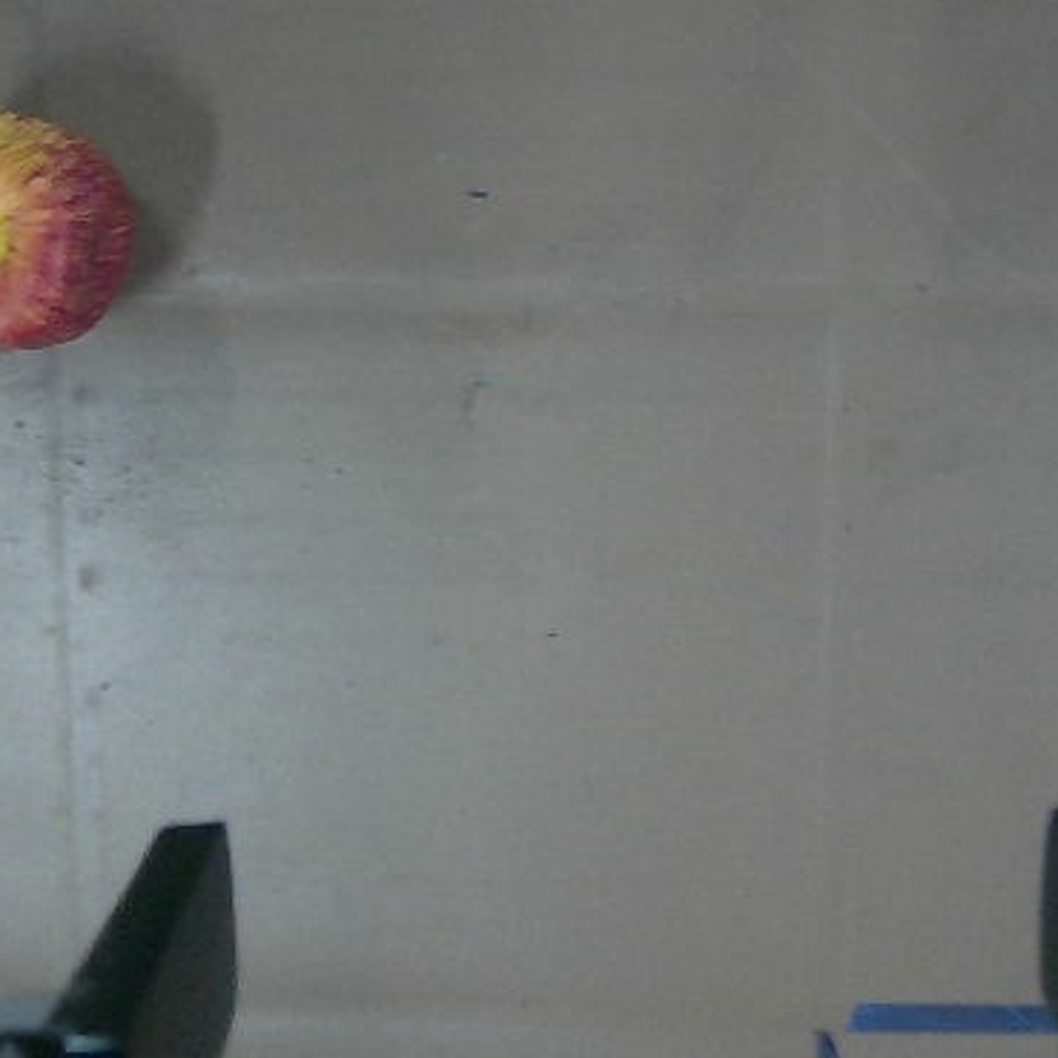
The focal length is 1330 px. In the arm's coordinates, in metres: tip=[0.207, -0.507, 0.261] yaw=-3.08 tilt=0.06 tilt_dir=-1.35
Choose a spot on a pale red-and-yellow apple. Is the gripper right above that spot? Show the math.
Pale red-and-yellow apple: at (4, 219)
Where the gripper would land: (585, 525)
Offset right in the picture ≈ -0.152 m
Offset up in the picture ≈ 0.094 m
Picture right, in the arm's axes = (cos(yaw), sin(yaw)) = (cos(-3.08), sin(-3.08)) = (-0.998, -0.062)
Picture up, in the arm's axes = (-sin(yaw), cos(yaw)) = (0.062, -0.998)
Move = offset right × picture right + offset up × picture up = -0.152 × (-0.998, -0.062) + 0.094 × (0.062, -0.998) = (0.158, -0.084) m
New position = tip + move = (0.207, -0.507) + (0.158, -0.084) = (0.365, -0.591) m
Distance to move = √(0.158² + (-0.084)²) = 0.179 m
Lined up (within 0.02 m)? 0.179 ≥ 0.02, so no
